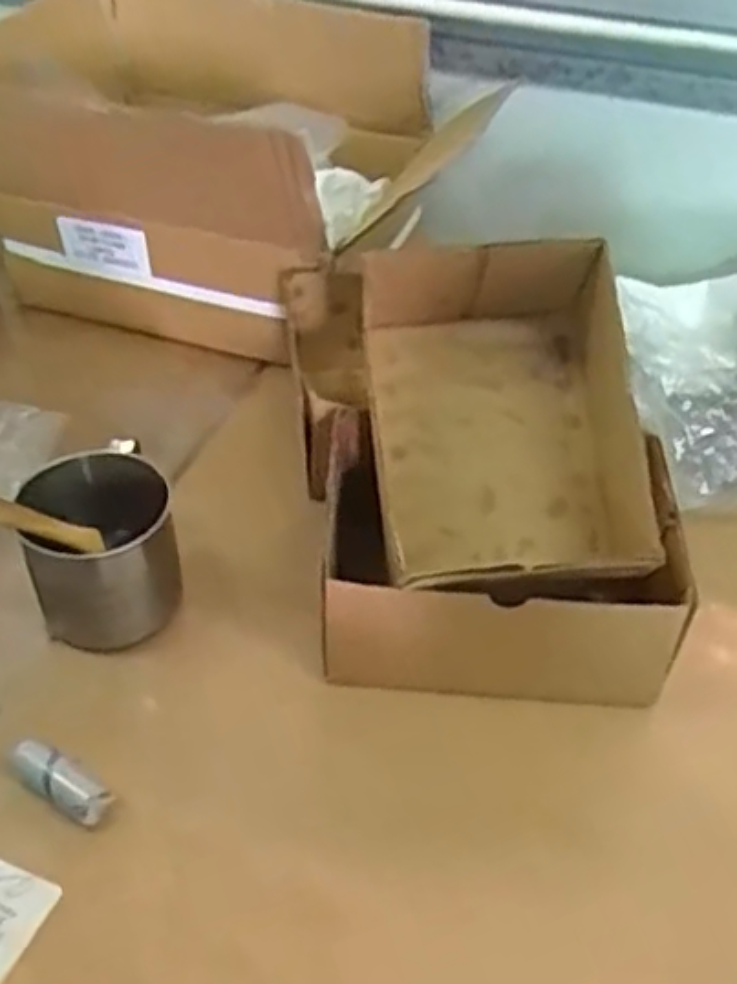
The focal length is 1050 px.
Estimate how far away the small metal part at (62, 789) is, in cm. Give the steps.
Edge pixels: (14, 746), (104, 817)
Physical size: about 6.0 cm
Apparent size = sqrt((104 - 14)^2 + (817 - 746)^2) = 115 px
Depth = focal length * physical size / apparent size = 1050 * 6.0 / 115 = 54.8 cm
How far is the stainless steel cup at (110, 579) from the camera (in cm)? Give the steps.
Edge pixels: (98, 450), (98, 652)
Physical size: about 12.3 cm
Apparent size = 652 - 450 = 202 px
Depth = focal length * physical size / apparent size = 1050 * 12.3 / 202 = 63.9 cm
